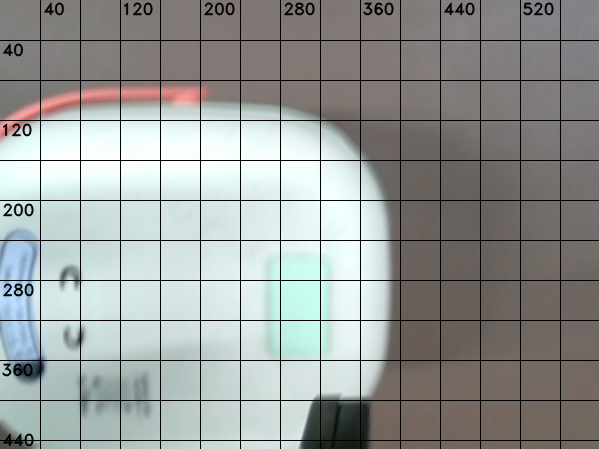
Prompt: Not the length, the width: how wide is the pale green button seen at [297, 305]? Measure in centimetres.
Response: 2.7 centimeters

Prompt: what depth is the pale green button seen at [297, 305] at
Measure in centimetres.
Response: 25.2 centimeters

